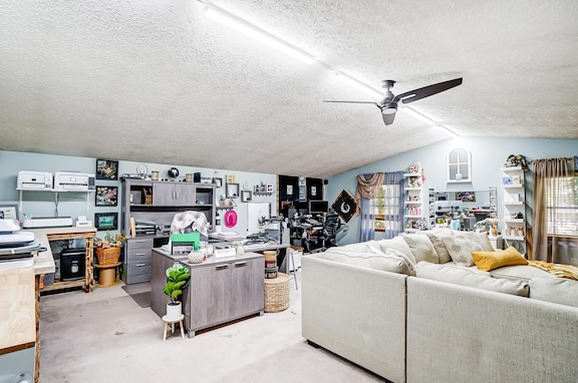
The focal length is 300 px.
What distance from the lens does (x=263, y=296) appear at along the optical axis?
3522 mm

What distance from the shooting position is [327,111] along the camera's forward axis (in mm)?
4531

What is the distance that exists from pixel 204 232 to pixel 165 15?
2501 millimetres

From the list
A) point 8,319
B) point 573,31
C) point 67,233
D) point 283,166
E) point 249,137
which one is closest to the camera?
point 8,319

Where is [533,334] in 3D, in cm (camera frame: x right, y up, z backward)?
(131, -77, -163)

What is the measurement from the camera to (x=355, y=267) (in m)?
2.47

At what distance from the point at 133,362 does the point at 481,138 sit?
734 centimetres

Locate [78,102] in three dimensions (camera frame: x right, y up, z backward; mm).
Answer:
(-2397, 1011, -3321)

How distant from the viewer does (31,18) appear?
215 cm

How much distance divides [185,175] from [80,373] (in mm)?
4190

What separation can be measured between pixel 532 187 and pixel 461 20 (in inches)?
204

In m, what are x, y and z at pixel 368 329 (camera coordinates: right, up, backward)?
(0.61, -1.06, -2.31)

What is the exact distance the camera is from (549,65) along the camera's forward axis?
286 centimetres

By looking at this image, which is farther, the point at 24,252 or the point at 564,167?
the point at 564,167

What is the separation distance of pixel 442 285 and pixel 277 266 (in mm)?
2396

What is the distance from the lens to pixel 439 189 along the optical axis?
283 inches

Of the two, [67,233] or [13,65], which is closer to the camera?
[13,65]

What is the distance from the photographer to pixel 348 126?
17.4 feet

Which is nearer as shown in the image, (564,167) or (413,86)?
(413,86)

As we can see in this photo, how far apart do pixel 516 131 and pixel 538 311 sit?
5.15 metres

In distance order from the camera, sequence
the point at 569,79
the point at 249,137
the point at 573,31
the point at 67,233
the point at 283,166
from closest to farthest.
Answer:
1. the point at 573,31
2. the point at 569,79
3. the point at 67,233
4. the point at 249,137
5. the point at 283,166

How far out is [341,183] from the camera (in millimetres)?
8939

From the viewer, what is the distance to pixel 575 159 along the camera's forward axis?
5369mm
